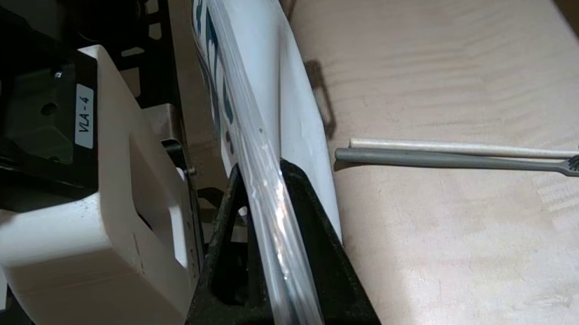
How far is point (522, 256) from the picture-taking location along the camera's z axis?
312mm

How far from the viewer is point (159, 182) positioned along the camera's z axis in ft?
1.206

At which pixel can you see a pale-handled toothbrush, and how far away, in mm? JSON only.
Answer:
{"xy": [465, 146], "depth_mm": 345}

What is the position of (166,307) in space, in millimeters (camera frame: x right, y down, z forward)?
(-91, 106, 319)

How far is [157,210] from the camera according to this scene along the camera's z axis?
40.3 cm

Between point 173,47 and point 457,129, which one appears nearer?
point 457,129

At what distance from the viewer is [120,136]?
0.881ft

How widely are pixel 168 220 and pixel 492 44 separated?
1.026 ft

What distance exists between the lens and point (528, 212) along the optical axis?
0.325 m

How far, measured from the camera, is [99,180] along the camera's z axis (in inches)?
8.68

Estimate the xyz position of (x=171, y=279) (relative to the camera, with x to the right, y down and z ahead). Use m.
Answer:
(-0.088, 0.087, 0.326)

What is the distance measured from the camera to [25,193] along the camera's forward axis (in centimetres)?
19.8

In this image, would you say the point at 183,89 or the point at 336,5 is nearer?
the point at 336,5

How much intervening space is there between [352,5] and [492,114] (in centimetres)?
15.8

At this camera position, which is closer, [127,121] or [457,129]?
[127,121]

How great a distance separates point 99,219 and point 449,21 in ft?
1.093

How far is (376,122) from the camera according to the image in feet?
1.218

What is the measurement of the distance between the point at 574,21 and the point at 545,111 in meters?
0.090
